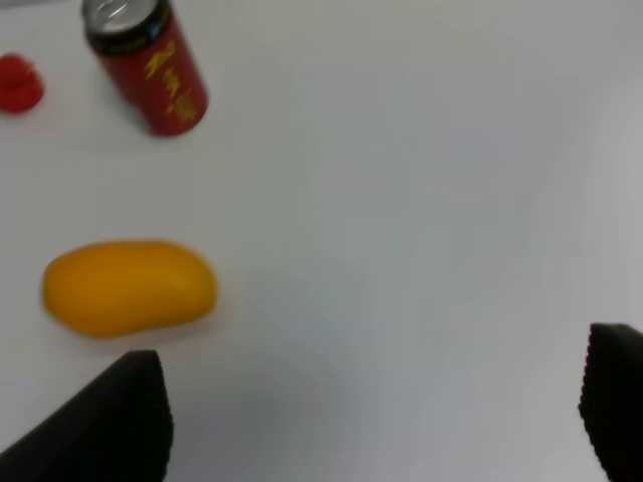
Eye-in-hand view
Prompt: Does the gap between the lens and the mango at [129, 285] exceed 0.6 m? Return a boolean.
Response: False

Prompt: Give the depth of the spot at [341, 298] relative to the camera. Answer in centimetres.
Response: The camera is 40.4 cm from the spot at [341, 298].

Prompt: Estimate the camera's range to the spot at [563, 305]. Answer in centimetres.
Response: The spot at [563, 305] sits about 38.0 cm away.

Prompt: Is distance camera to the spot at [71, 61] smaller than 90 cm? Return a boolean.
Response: True

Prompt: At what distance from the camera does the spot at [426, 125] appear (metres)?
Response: Maybe 0.459 m.

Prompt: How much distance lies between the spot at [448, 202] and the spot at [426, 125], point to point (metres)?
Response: The distance is about 0.070 m.

